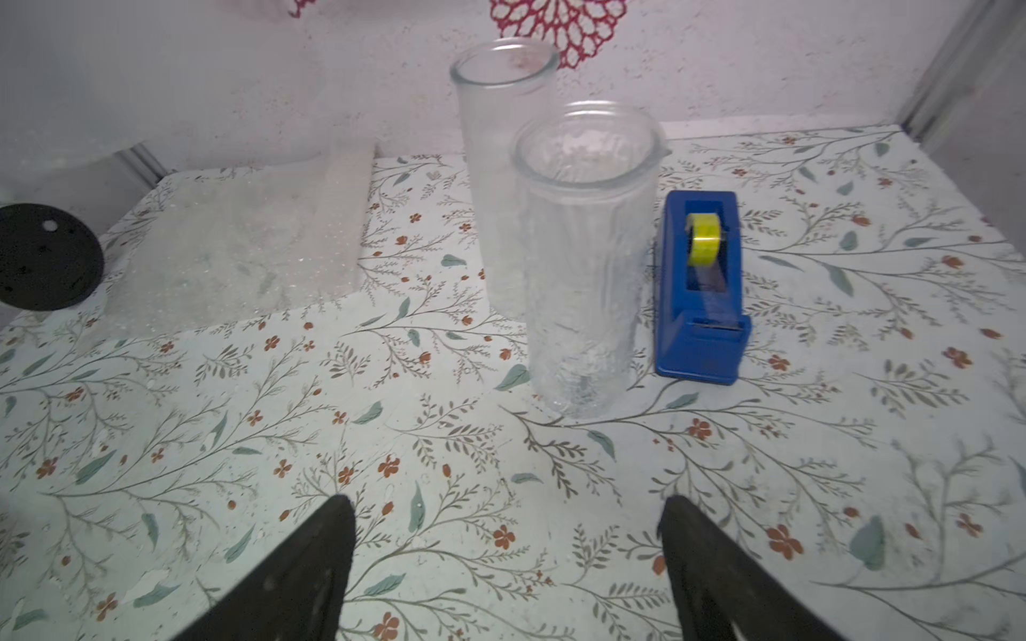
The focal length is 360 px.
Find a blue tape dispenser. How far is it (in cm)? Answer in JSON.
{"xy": [703, 326], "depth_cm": 25.2}
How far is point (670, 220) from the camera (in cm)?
31.7
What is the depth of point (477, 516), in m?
0.26
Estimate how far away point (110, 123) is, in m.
0.60
